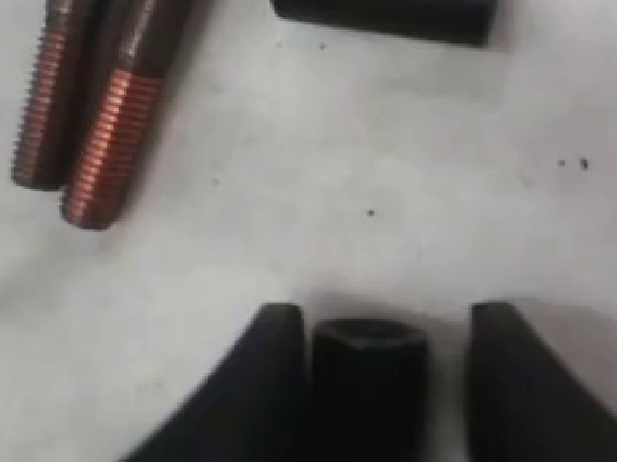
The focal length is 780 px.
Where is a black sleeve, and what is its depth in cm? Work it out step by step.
Pixel: (366, 419)
Opposite edges: (309, 437), (425, 442)
Size in pixels = sqrt((425 - 309)^2 + (442 - 437)^2) = 116 px
Real size ≈ 1.7 cm
Distance = focal length * real size / size in pixels = 780 * 1.7 / 116 = 11.4 cm
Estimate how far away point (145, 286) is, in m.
0.135
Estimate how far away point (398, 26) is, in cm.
12.1
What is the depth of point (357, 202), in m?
0.131
